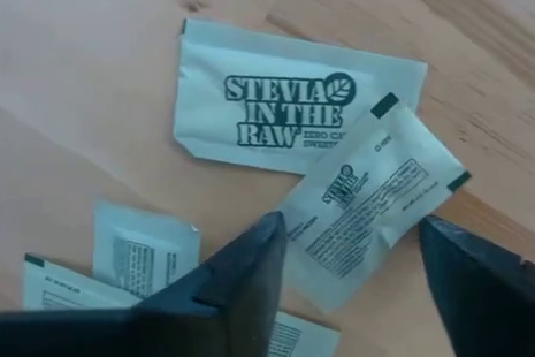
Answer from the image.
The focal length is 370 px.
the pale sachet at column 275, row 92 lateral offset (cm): left by 2
